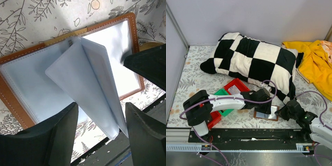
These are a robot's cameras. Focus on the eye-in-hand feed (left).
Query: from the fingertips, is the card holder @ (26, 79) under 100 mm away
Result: yep
